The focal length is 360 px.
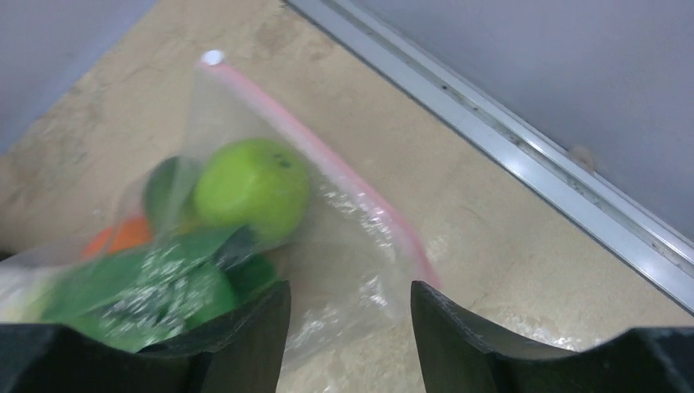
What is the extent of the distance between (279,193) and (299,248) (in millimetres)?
86

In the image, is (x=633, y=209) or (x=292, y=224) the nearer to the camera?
(x=292, y=224)

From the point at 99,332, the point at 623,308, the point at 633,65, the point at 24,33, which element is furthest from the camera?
the point at 24,33

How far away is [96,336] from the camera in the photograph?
0.186m

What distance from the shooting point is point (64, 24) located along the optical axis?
370 millimetres

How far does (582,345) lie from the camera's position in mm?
257

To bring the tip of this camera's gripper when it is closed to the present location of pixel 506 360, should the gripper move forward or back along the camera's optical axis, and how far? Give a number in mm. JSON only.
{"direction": "back", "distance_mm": 86}

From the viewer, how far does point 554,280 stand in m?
0.270

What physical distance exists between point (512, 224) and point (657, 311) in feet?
0.377

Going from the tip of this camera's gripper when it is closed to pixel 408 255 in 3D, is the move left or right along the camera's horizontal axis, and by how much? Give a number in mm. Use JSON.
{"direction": "right", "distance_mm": 48}

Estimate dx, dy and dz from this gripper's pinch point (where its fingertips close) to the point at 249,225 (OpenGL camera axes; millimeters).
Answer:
(-62, 21, -72)

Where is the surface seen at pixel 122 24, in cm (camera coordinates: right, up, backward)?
(-26.5, 20.2, -40.4)

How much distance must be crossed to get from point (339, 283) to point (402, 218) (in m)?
0.076

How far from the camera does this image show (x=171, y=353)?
6.1 cm

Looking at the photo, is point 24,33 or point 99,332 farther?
point 24,33

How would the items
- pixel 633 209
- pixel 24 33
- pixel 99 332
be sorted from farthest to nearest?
pixel 24 33, pixel 633 209, pixel 99 332

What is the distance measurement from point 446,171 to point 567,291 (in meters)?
0.130

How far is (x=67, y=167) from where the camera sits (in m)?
0.373

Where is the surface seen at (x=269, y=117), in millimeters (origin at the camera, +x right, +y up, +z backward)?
(-81, 81, -344)

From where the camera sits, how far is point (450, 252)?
0.944 feet

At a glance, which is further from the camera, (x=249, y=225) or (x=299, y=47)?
(x=299, y=47)

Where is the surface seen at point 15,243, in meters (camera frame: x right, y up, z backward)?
(-0.349, -0.044, -0.363)

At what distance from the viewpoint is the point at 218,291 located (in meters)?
0.196

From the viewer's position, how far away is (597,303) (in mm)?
262

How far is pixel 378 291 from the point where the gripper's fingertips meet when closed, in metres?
0.151

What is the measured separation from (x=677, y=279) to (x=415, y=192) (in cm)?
20.2

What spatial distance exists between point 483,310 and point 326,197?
0.156 meters
